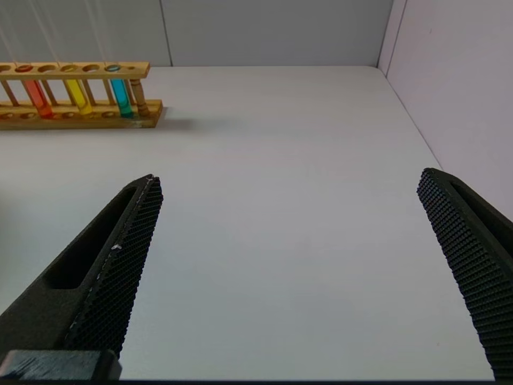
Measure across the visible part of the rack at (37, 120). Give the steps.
Real size ≈ 9.4 cm
Opposite edges: (41, 62), (41, 129)
Size in pixels = 129 − 62 = 67 px
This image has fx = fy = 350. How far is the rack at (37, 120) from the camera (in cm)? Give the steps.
Depth = focal length × real size ÷ size in pixels = 350 × 9.4 ÷ 67 = 49.1 cm
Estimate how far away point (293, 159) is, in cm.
47.5
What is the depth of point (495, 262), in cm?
8.5
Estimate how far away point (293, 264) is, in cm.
32.9
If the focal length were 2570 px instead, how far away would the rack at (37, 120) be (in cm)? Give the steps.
Depth = focal length × real size ÷ size in pixels = 2570 × 9.4 ÷ 67 = 360.6 cm
